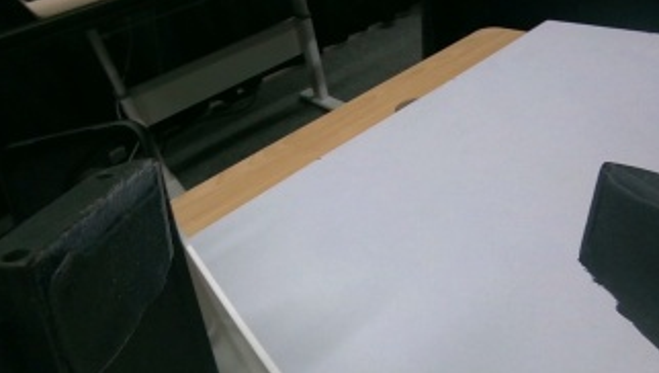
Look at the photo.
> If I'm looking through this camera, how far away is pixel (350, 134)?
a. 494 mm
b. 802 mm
a
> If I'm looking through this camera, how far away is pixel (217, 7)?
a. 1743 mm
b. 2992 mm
a
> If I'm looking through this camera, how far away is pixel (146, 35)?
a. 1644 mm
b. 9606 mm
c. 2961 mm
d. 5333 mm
a
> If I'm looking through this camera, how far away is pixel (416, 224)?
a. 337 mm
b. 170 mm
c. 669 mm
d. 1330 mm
a
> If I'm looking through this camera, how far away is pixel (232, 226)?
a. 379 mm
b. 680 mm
a
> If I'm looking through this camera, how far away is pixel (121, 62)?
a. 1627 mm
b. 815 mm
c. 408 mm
a
